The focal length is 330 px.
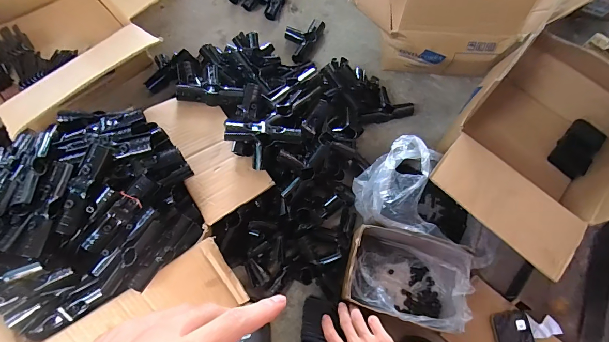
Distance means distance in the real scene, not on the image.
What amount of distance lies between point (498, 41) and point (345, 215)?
0.540m

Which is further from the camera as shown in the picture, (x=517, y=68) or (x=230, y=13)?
(x=230, y=13)

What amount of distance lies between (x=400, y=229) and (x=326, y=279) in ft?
0.588

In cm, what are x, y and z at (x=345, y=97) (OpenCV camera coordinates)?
(9.6, -17.1, 76.5)

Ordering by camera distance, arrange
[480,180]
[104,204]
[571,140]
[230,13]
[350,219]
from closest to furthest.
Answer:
1. [104,204]
2. [480,180]
3. [350,219]
4. [571,140]
5. [230,13]

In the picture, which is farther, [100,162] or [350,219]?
[350,219]

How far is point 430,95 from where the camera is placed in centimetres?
84.0

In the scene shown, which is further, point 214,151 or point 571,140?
point 571,140

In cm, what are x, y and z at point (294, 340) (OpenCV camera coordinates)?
(-1.8, 32.4, 62.7)

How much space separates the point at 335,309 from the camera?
0.585 metres

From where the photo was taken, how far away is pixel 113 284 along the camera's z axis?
1.621 feet

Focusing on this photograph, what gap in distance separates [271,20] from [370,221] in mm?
607

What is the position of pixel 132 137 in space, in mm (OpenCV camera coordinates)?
(-276, -53, 527)

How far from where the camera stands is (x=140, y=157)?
51.1cm

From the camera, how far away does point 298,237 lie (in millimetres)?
646

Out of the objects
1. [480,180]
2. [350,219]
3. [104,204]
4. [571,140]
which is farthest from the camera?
[571,140]

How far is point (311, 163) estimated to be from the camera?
592 mm

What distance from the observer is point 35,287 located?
45.7 centimetres

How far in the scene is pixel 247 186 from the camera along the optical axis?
59.2 cm

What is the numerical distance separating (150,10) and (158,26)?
5.3 centimetres

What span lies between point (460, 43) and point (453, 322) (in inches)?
23.86

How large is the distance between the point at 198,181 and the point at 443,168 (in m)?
0.439

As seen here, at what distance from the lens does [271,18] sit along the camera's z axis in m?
0.895
